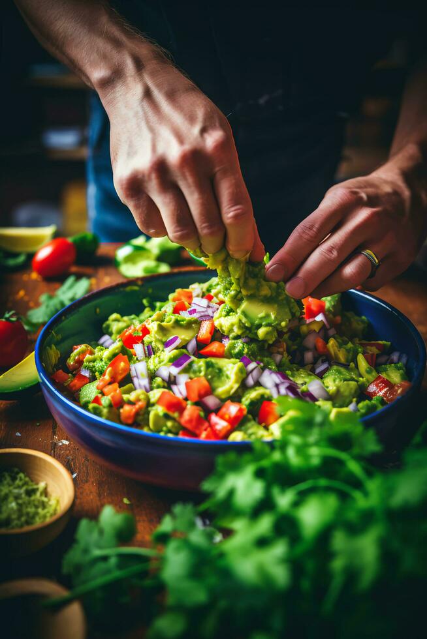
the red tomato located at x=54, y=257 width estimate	5.0 cm.
